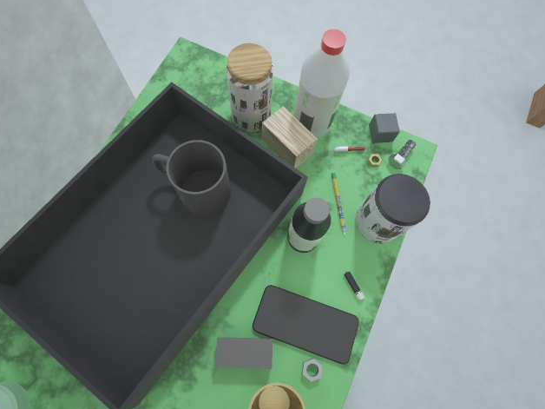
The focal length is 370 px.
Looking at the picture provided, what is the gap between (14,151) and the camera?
29.43 inches

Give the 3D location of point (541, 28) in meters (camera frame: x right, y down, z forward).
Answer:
(1.310, -0.859, 1.799)

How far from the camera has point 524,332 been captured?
4.383 ft

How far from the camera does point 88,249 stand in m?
0.56

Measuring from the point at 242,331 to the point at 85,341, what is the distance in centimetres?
21.9

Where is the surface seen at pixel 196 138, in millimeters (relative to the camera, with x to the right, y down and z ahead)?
(-128, -111, 622)

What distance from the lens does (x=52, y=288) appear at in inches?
21.05

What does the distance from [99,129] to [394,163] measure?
764 mm

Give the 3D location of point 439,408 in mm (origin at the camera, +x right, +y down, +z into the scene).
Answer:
(565, 689, 1245)

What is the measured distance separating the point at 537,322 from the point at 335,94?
1343 millimetres

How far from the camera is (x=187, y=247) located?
56.2 cm

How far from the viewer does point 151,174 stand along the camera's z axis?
1.961ft

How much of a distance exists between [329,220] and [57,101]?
67.4 centimetres

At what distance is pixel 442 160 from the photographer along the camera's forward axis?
1.55 metres

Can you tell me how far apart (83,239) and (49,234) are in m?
0.04

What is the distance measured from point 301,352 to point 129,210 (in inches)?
13.25

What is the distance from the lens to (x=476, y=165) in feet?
5.07

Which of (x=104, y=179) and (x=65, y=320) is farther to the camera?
(x=104, y=179)

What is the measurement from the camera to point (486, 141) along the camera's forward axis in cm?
158.3
